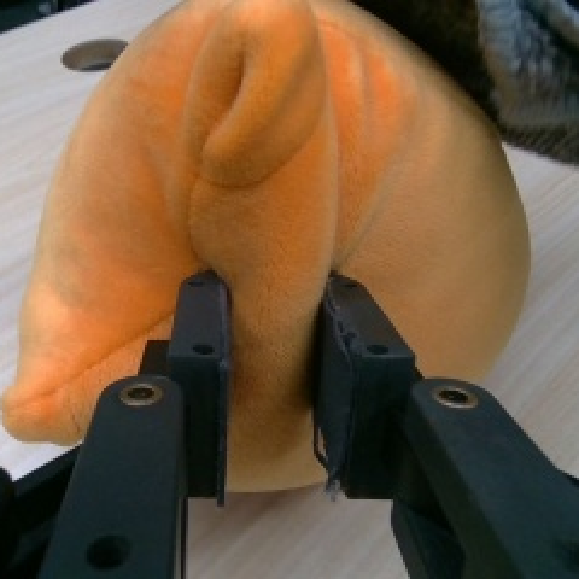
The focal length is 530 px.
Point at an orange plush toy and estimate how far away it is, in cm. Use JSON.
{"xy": [283, 158], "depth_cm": 8.4}
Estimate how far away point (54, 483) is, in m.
0.067
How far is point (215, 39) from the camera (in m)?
0.081
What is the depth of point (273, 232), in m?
0.088
